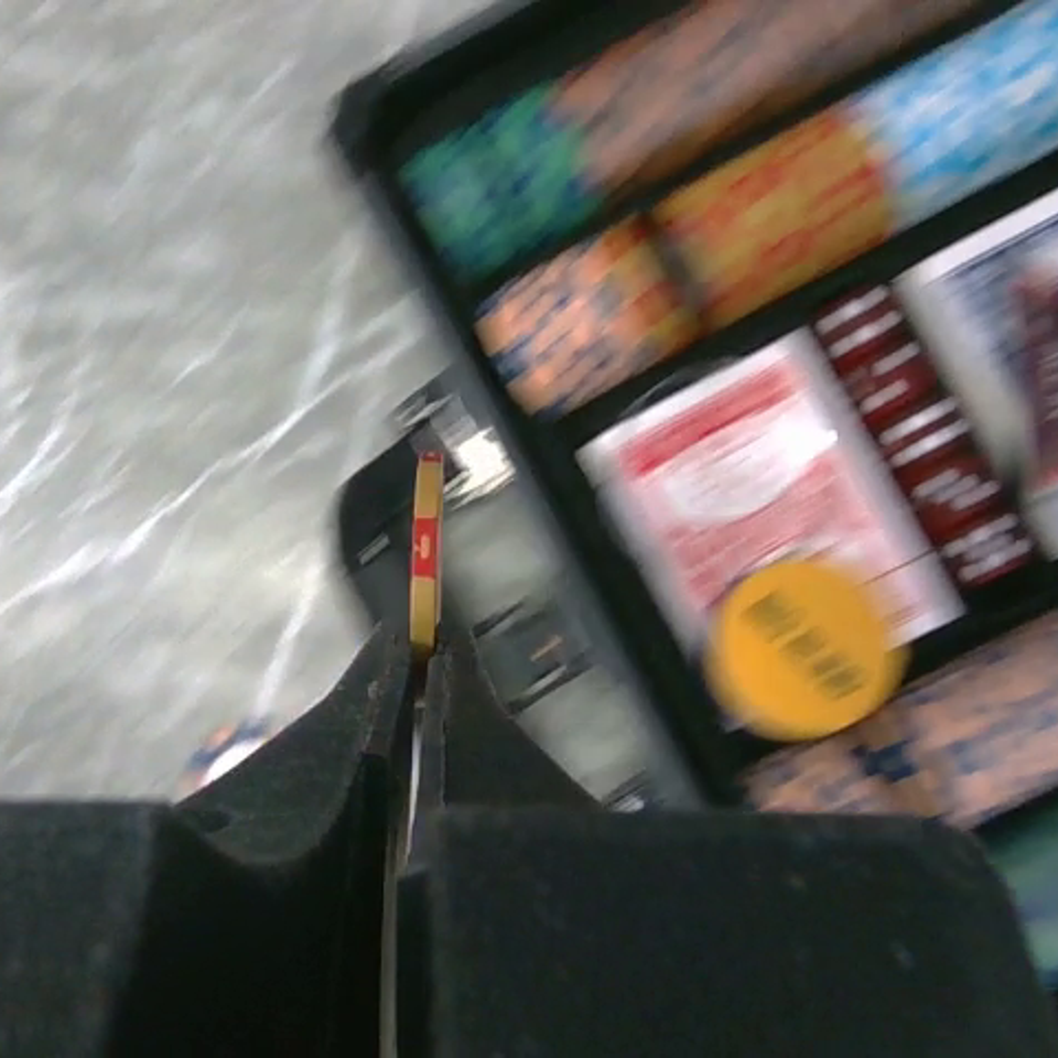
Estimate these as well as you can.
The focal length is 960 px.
Prompt: Set the gripper width for the yellow BIG BLIND button at (803, 666): how wide is it, in mm?
Response: roughly 48 millimeters

